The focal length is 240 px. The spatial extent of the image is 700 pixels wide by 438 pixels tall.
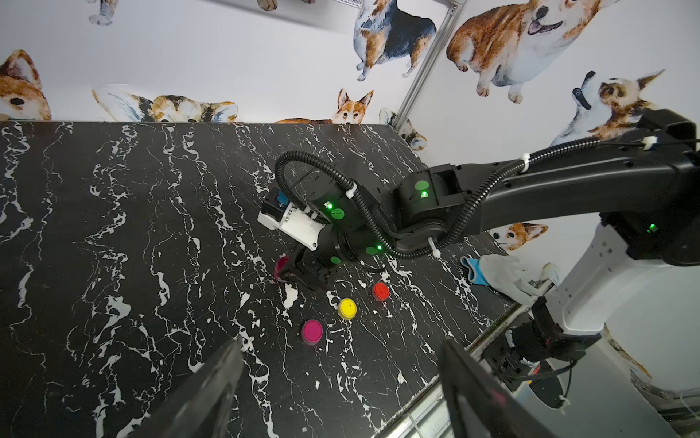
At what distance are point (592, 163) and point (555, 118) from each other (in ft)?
1.87

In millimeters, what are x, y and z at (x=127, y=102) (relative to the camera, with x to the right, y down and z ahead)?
(-481, -232, 546)

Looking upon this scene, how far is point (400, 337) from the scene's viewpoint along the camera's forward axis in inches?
17.56

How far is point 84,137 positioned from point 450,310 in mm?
798

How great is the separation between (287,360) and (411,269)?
0.32 m

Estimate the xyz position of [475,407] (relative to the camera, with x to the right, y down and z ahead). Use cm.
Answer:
(3.9, 5.3, 7.1)

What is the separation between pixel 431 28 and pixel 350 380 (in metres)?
0.96

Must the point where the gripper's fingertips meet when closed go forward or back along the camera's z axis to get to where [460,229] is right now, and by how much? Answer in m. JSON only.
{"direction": "forward", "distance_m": 0.149}

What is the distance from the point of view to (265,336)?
0.37 meters

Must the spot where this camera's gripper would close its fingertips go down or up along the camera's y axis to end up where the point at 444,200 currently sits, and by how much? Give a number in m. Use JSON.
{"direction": "up", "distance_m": 0.063}

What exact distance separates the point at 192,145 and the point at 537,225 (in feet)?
3.06

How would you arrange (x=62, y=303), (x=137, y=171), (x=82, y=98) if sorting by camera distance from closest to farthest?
(x=62, y=303) → (x=137, y=171) → (x=82, y=98)

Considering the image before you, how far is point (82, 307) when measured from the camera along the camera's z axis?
31.9 cm

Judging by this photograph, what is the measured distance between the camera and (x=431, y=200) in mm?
259

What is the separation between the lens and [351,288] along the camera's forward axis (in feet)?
1.55

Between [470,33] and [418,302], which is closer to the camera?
[418,302]

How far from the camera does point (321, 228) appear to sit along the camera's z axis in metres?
0.35

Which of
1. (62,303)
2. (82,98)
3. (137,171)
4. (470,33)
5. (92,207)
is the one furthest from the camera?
(470,33)

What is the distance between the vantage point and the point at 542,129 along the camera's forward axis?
26.60 inches

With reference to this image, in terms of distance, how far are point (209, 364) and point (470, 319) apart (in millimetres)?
569

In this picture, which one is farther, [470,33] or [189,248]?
[470,33]

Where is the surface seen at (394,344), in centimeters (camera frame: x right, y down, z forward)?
(9.2, 21.7, 43.3)

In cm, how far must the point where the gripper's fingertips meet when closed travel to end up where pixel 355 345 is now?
35.0

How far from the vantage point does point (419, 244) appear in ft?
0.86

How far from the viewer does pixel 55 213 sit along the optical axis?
14.63 inches

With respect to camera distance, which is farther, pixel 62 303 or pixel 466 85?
pixel 466 85

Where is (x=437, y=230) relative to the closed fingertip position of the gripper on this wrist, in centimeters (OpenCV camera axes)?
(9.7, -3.4, 15.7)
